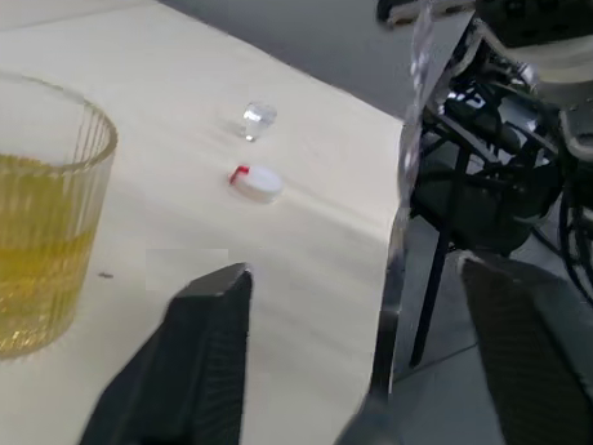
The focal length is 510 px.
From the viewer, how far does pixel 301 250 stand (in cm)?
35.8

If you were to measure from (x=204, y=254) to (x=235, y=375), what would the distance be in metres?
0.24

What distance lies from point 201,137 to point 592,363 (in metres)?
0.40

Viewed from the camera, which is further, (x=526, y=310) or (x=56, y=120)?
(x=56, y=120)

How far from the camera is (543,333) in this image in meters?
0.07

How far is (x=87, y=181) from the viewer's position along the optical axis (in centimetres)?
18.7

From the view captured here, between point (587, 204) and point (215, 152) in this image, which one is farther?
point (215, 152)

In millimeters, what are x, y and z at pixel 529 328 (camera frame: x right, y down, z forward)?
(32, 15, 70)

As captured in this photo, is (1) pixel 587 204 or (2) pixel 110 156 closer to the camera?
(2) pixel 110 156

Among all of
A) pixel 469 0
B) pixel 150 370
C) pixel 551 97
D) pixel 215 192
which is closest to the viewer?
pixel 150 370

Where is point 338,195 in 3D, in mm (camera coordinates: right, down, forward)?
(37, -24, 449)

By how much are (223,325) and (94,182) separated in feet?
0.46

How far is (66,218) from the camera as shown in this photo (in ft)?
0.62

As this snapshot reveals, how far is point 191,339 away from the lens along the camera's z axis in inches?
2.69

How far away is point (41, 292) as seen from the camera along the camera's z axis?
203mm

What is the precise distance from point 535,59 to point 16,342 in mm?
235

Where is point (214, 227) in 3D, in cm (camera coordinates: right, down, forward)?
(-5.4, 0.4, 34.1)

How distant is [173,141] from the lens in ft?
1.35

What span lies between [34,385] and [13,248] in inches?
2.52

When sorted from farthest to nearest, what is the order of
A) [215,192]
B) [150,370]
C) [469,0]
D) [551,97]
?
1. [215,192]
2. [551,97]
3. [469,0]
4. [150,370]

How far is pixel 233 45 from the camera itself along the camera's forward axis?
2.215ft

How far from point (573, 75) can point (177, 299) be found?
19.8 centimetres

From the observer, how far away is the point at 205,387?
0.06 m
